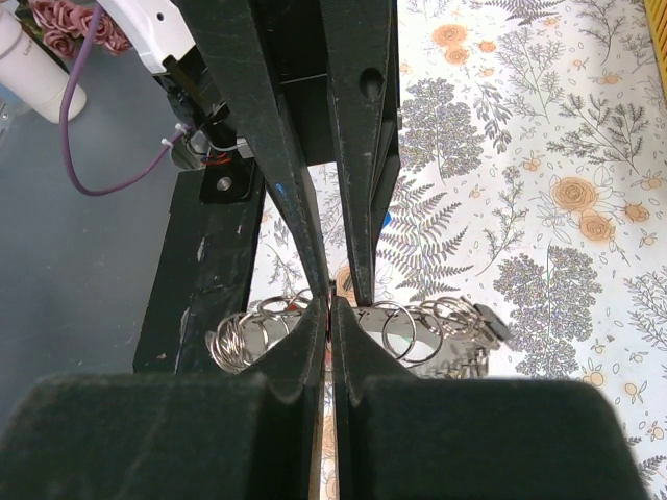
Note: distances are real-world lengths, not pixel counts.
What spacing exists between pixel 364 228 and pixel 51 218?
1.961 ft

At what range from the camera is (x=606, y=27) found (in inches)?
18.94

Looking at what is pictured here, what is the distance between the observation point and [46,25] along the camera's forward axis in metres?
0.686

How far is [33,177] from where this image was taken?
625 millimetres

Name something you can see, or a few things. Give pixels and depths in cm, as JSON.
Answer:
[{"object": "white bottle", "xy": [31, 69], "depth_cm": 58.5}]

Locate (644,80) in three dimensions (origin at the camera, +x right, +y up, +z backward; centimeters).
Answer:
(33.7, 18.8, -43.9)

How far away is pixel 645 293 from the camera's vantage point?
35.2cm

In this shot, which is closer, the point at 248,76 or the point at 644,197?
the point at 248,76

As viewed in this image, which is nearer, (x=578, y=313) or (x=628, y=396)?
(x=628, y=396)

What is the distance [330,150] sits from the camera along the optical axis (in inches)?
7.58

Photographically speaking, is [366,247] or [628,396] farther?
[628,396]

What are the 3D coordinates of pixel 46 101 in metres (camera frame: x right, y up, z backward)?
(-0.445, 0.237, -0.626)

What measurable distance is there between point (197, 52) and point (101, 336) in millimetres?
332

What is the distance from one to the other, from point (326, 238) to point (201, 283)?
6.01 inches

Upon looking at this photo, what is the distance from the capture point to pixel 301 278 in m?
0.438

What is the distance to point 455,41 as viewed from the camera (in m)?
0.530

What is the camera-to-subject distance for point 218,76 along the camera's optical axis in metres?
0.132

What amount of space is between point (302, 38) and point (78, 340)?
1.563 ft
